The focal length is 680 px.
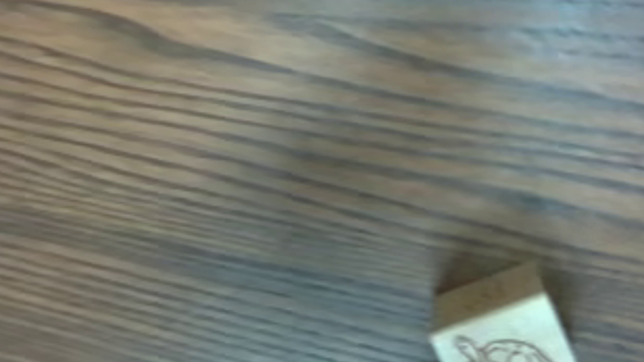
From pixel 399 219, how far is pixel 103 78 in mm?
100

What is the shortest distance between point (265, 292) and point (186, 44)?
7.9 centimetres

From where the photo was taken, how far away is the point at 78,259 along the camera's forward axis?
21.8cm

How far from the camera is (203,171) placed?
0.675 ft

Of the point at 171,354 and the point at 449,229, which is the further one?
the point at 171,354

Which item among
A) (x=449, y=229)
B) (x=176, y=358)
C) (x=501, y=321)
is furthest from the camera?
(x=176, y=358)

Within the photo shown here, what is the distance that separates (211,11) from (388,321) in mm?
106

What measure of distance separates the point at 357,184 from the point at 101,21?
9.3cm

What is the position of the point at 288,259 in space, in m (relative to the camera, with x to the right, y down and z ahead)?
(-0.010, 0.024, 0.206)

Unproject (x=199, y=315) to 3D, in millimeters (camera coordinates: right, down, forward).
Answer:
(-39, 43, 214)

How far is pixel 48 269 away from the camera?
0.22 meters

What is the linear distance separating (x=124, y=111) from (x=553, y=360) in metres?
0.14

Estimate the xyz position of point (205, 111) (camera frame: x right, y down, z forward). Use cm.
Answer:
(-3.5, -2.1, 20.3)

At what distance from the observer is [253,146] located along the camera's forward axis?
0.20 meters

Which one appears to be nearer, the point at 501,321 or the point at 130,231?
the point at 501,321

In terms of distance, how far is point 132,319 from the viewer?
0.22m

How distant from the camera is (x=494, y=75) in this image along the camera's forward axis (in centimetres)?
18.7

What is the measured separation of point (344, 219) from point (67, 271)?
0.10 metres

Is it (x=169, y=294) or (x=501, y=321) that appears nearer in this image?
(x=501, y=321)

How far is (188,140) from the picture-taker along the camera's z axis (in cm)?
20.5

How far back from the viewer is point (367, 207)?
199 mm

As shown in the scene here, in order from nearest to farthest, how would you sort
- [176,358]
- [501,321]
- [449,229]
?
[501,321], [449,229], [176,358]

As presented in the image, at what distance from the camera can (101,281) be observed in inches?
8.59
